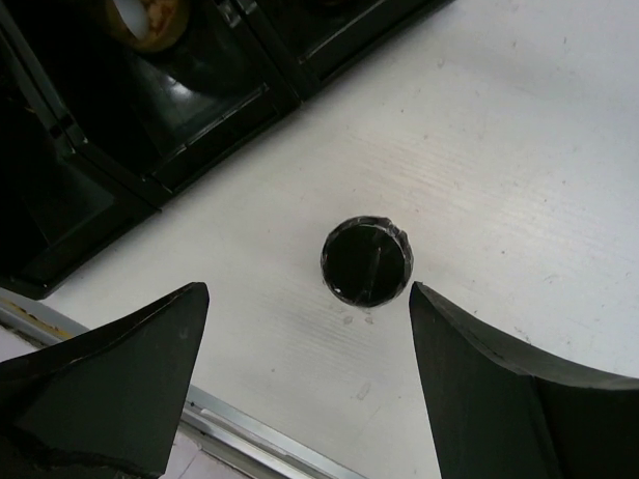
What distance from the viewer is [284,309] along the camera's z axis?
0.967 feet

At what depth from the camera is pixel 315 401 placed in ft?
0.962

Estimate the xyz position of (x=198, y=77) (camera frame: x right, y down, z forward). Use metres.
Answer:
(-0.088, -0.118, 0.298)

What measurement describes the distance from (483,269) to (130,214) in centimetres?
23.9

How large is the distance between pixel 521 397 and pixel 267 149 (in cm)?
25.5

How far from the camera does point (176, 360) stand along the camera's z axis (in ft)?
0.386

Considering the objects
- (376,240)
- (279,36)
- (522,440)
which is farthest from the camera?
(279,36)

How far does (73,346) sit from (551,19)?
309 mm

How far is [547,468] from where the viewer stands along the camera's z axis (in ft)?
0.202

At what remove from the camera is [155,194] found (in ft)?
0.870

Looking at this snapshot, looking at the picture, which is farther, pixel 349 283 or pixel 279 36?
pixel 279 36

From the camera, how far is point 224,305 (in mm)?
303

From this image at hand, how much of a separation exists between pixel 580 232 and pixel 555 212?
20 millimetres

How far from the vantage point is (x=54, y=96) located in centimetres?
23.0

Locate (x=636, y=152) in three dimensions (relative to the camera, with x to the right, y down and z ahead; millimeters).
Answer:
(199, -54, 250)

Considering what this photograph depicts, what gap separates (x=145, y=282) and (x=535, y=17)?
32.9 cm

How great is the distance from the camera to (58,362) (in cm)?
7.4

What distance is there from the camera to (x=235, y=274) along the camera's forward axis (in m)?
0.300

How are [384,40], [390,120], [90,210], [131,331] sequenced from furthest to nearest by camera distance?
[90,210] > [390,120] > [384,40] > [131,331]

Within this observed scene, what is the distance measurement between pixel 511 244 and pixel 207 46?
25.4 cm

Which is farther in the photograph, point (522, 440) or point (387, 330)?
point (387, 330)

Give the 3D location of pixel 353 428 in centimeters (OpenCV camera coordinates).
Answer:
(2.4, 13.6, 28.9)
